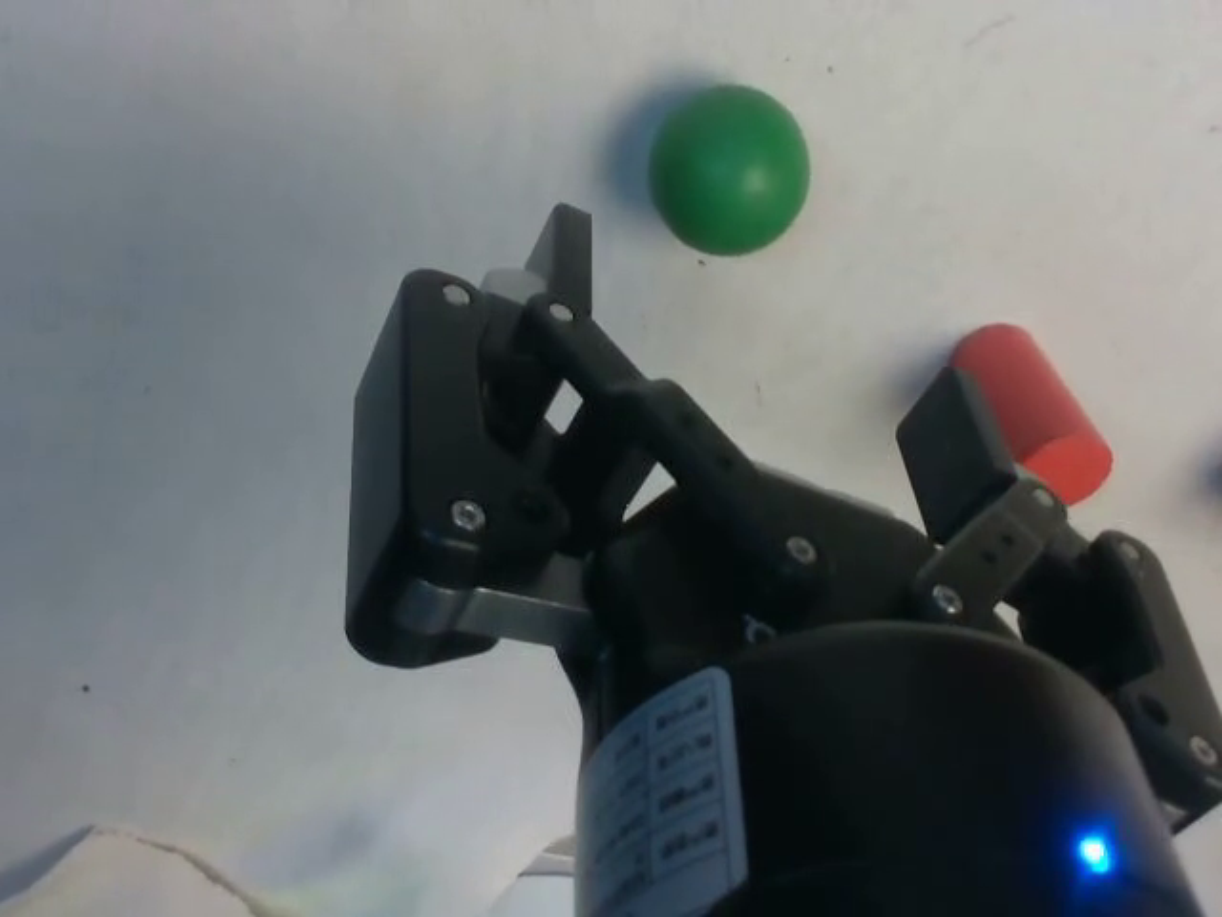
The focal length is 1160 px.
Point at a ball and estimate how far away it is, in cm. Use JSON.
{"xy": [728, 167], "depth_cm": 29.5}
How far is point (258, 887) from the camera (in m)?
0.53
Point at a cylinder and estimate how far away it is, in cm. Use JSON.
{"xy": [1037, 404], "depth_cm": 35.0}
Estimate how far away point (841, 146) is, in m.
0.34
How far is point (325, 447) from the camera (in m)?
0.39
